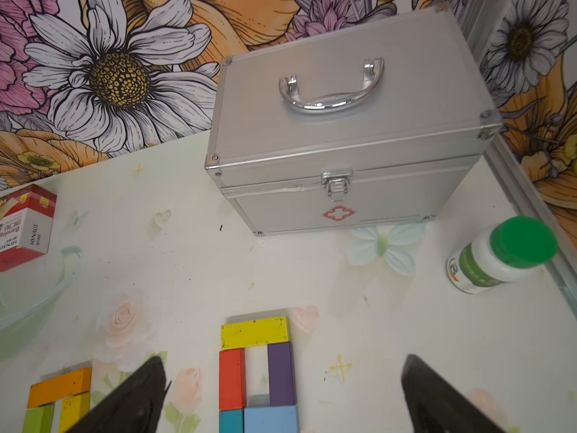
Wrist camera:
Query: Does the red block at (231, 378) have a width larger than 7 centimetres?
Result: no
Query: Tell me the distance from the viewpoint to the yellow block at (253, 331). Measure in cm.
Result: 31.4
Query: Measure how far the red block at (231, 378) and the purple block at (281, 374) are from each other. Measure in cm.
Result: 6.3
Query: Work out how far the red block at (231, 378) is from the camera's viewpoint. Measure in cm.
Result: 29.8
